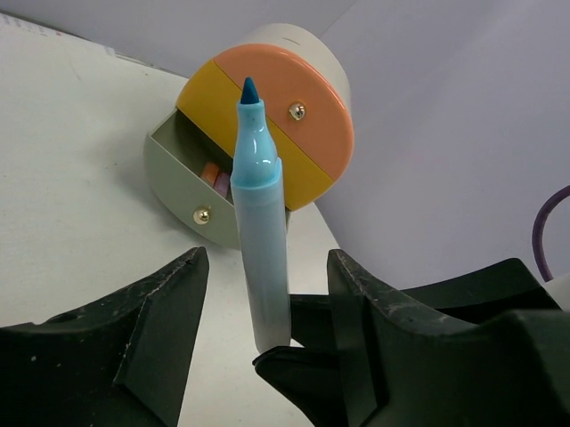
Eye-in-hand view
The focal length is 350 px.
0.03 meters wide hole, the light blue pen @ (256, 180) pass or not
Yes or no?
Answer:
Yes
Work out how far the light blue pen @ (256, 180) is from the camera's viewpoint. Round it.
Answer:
0.09 meters
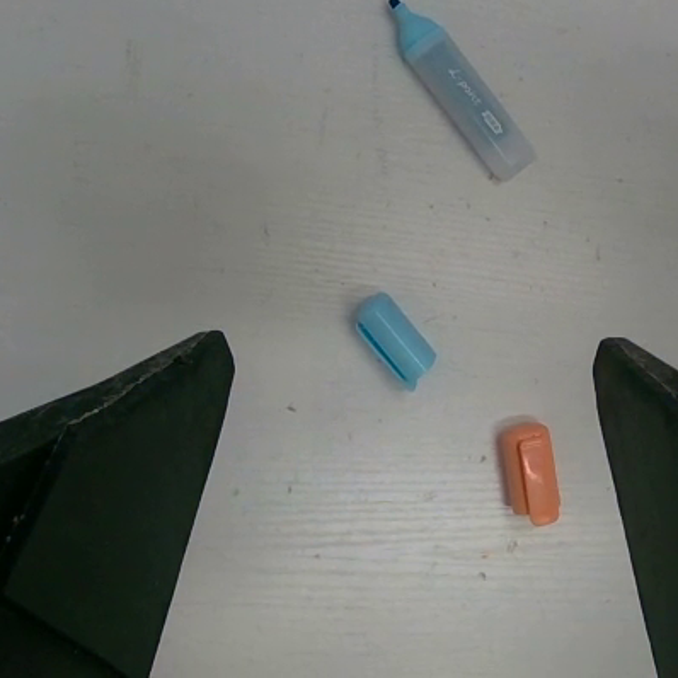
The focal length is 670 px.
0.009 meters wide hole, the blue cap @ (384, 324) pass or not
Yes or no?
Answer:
No
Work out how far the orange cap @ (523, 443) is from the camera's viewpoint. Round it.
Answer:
0.32 meters
